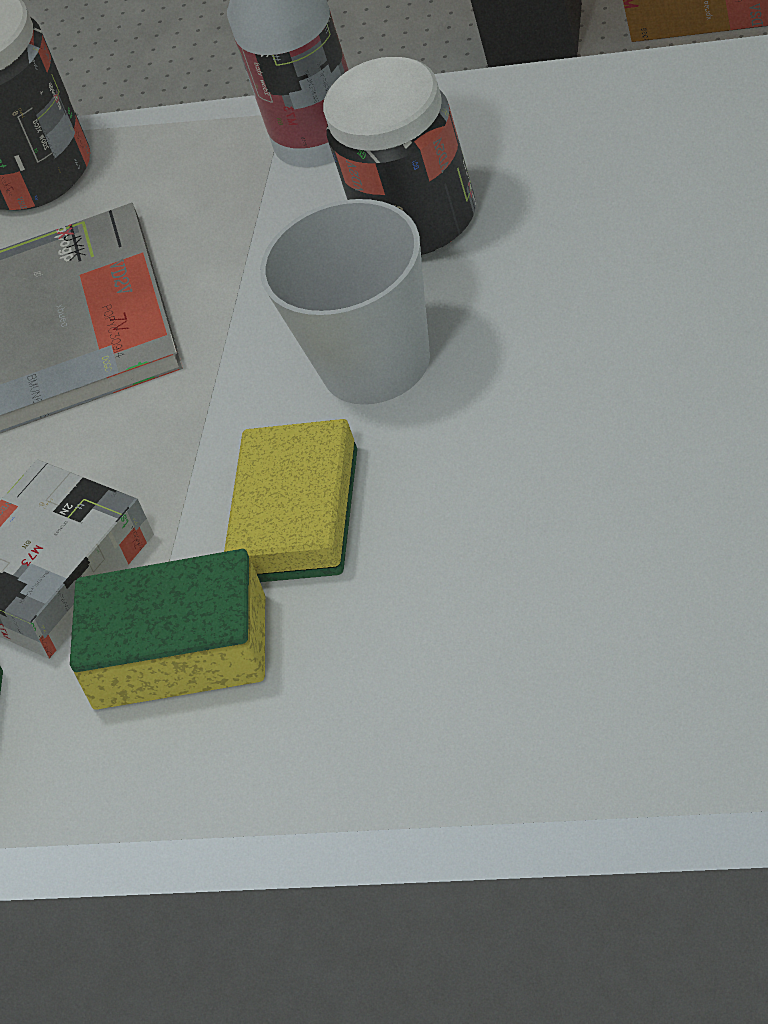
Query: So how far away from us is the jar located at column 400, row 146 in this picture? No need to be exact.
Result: 1.5 m
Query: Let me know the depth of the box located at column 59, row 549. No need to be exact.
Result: 1.4 m
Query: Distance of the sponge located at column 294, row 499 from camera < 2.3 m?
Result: yes
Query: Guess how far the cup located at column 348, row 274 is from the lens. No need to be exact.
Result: 1.5 m
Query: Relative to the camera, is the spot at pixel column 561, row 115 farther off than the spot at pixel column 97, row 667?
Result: yes
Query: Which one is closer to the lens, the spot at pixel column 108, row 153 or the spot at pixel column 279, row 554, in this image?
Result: the spot at pixel column 279, row 554
